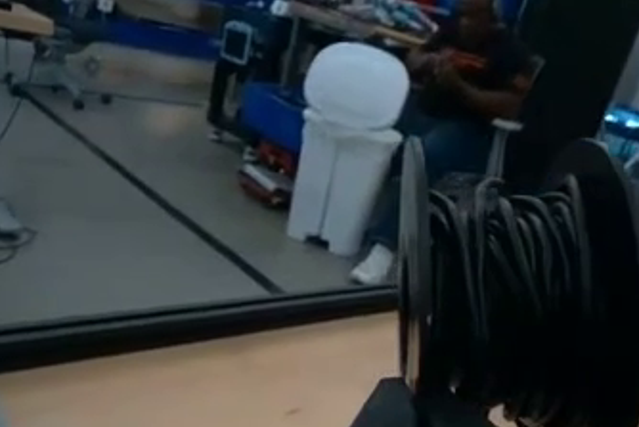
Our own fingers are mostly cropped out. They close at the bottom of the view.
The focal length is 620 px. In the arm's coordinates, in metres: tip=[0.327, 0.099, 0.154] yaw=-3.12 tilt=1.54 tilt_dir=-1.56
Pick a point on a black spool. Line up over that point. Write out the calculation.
Black spool: at (523, 280)
Spot straight below the gripper: (424, 415)
Gap right in the image ~ 0.010 m
Gap up in the image ~ 0.011 m
Image right, in the arm's axes = (cos(yaw), sin(yaw)) = (cos(-3.12), sin(-3.12)) = (-1.000, -0.022)
Image up, in the arm's axes = (-sin(yaw), cos(yaw)) = (0.022, -1.000)
Move = gap right * image right + gap up * image up = 0.010 * (-1.000, -0.022) + 0.011 * (0.022, -1.000) = (-0.010, -0.011) m
Goal = tip + move = (0.327, 0.099) + (-0.010, -0.011) = (0.317, 0.088) m
Length of the move = sqrt((-0.010)**2 + (-0.011)**2) = 0.015 m
Lined up before moving (within 0.02 m)? 0.015 < 0.02, so yes
